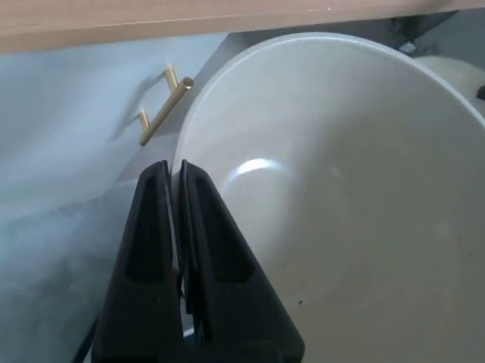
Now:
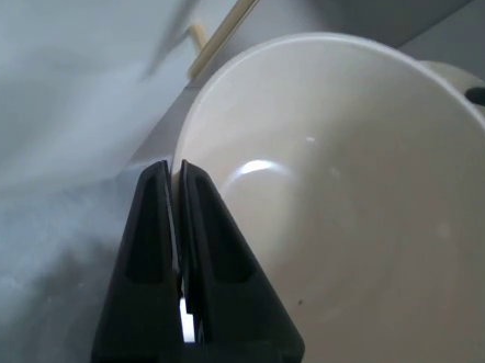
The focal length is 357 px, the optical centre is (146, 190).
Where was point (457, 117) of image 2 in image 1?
moved
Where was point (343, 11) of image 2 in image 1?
hidden
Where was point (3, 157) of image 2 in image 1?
[12, 193]
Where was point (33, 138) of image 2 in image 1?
[34, 182]
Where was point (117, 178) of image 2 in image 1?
[105, 195]
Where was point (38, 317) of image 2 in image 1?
[37, 314]
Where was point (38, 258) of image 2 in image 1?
[37, 264]
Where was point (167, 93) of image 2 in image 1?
[133, 147]
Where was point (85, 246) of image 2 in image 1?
[76, 254]
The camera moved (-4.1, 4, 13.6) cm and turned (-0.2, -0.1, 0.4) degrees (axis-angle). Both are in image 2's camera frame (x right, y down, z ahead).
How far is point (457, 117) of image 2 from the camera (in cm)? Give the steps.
Same point in image 1: it moved, so can't triangulate
Depth ≈ 14.6 cm
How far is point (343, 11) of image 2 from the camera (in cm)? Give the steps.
Same point in image 1: hidden, so can't triangulate
Depth ≈ 59.2 cm
